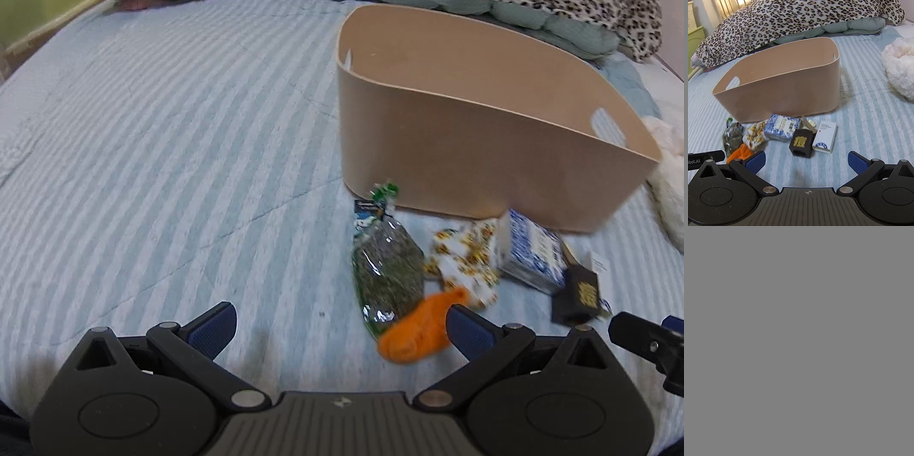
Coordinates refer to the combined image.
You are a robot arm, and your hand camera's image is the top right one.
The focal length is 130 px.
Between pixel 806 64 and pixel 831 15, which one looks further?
pixel 831 15

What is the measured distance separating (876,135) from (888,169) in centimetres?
16.0

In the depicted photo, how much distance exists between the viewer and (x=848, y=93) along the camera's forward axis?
30.0cm

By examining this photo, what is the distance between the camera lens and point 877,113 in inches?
9.54

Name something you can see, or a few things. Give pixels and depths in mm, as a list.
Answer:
- white fluffy toy (913, 73): 195 mm
- blue-white box (782, 127): 245 mm
- green quilt (852, 26): 583 mm
- orange cloth (739, 153): 234 mm
- green herb bag (732, 137): 256 mm
- white box (824, 137): 222 mm

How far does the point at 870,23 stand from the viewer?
0.53 m

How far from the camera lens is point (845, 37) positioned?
0.58m

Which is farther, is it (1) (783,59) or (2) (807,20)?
(2) (807,20)

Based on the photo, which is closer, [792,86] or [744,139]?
[792,86]

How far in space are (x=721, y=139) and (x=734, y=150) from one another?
9.7 centimetres

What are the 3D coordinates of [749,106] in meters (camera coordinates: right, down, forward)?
(-0.109, -0.015, 0.260)

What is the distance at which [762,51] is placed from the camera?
357 mm

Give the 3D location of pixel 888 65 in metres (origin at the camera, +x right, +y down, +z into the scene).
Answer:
(0.202, -0.115, 0.239)

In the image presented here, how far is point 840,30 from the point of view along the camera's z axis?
645 millimetres

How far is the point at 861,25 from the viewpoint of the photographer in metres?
0.56

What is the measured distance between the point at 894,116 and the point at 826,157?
171mm

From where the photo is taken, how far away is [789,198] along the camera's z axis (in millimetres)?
49

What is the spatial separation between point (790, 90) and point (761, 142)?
0.12 m
